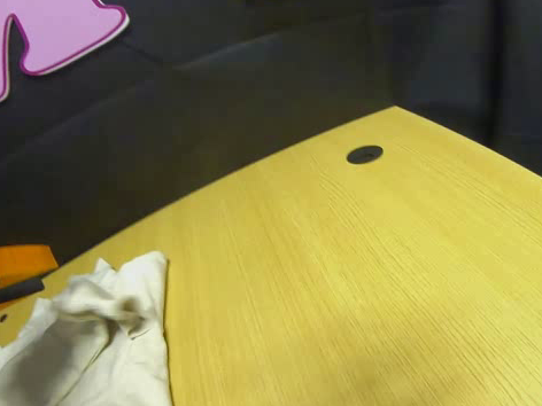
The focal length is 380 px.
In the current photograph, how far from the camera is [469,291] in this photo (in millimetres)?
248

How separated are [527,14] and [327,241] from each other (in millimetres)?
510

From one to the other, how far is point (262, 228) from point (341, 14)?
389 millimetres

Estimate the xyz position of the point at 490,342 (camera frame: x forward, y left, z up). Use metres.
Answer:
(0.203, -0.151, -0.105)

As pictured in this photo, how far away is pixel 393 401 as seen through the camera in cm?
19.8

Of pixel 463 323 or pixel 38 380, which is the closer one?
pixel 463 323

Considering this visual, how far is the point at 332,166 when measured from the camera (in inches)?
20.07

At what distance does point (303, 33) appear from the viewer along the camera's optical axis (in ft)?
1.644

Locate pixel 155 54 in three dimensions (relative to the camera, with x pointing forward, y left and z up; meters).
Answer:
(0.454, 0.162, 0.236)

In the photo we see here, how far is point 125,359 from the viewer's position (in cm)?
31.8

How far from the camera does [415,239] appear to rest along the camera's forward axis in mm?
325

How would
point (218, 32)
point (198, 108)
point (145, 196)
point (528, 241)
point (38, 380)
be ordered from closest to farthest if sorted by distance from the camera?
1. point (528, 241)
2. point (38, 380)
3. point (218, 32)
4. point (198, 108)
5. point (145, 196)

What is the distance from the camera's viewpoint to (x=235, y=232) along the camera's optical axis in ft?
1.504

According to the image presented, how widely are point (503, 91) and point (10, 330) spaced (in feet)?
3.202

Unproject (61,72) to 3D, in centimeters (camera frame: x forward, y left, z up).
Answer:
(41.3, 28.7, 21.3)

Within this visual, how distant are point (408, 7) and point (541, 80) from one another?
0.252m

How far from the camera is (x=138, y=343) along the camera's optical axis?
1.090 feet

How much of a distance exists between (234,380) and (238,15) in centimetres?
50.0

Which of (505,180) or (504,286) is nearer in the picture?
(504,286)

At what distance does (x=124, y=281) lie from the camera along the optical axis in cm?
45.2

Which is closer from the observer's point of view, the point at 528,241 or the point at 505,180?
the point at 528,241

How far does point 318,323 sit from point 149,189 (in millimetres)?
413

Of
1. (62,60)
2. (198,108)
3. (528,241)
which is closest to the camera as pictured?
(528,241)
